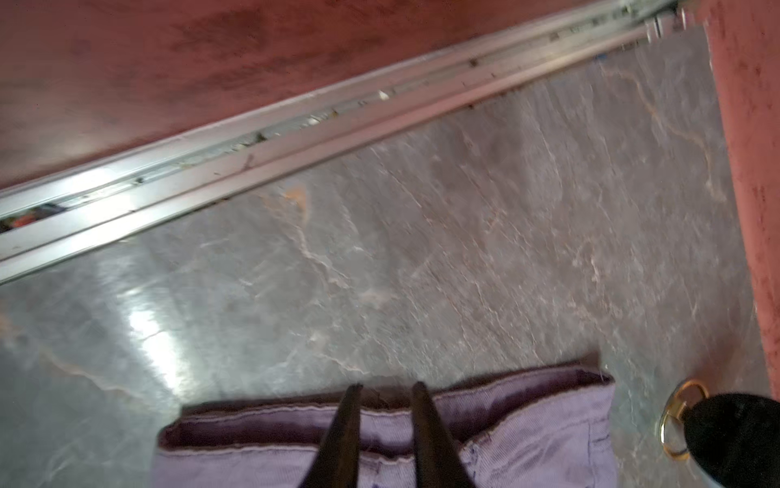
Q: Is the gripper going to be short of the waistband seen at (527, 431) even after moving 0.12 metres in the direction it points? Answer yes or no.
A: no
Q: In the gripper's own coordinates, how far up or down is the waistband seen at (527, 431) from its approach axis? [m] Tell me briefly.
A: Just 0.119 metres down.
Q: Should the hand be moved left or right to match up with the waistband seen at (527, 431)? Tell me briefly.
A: Right, I think.
